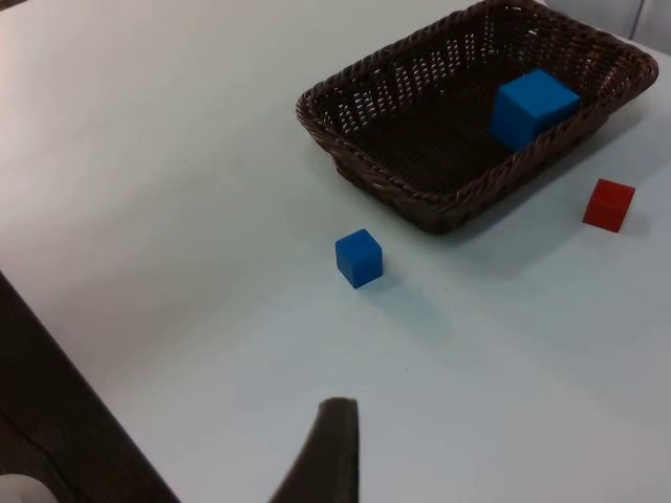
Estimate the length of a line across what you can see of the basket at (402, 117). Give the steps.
Real size ≈ 27.9 cm
Edge pixels: (350, 179), (586, 25)
Size in pixels = sqrt((586 - 350)^2 + (179 - 25)^2) = 282 px
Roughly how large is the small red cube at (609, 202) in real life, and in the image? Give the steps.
Real size ≈ 3.7 cm
Edge pixels: (601, 226), (616, 183)
Size in pixels = sqrt((616 - 601)^2 + (226 - 183)^2) = 46 px
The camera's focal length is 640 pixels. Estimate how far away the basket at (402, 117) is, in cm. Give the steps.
Depth = focal length * real size / size in pixels = 640 * 27.9 / 282 = 63.3 cm
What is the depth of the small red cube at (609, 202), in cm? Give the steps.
Depth = focal length * real size / size in pixels = 640 * 3.7 / 46 = 51.5 cm
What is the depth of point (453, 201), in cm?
47.6
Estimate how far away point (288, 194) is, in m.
0.584
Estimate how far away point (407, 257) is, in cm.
52.8
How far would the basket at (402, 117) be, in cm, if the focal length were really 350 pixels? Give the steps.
Depth = focal length * real size / size in pixels = 350 * 27.9 / 282 = 34.6 cm
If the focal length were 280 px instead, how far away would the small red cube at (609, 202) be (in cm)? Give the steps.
Depth = focal length * real size / size in pixels = 280 * 3.7 / 46 = 22.5 cm
